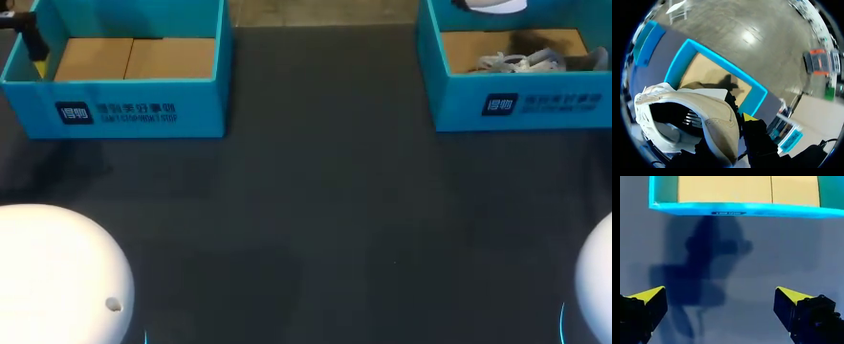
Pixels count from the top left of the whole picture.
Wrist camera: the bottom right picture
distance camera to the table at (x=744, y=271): 14 in
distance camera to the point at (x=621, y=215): 11 in
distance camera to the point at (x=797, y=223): 13 in
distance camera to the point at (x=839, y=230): 14 in
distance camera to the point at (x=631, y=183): 11 in
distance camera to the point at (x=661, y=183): 7 in
